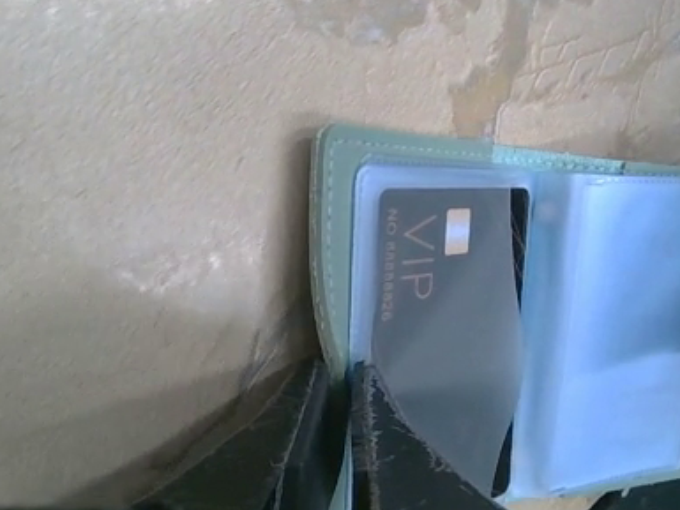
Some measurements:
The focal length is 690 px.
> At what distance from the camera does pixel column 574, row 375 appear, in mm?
Pixel column 574, row 375 sits about 190 mm away.
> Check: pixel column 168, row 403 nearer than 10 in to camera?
yes
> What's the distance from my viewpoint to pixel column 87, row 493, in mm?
That's 127 mm.
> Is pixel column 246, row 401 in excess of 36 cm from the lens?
no
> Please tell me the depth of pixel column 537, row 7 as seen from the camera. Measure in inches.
Around 7.0 in.
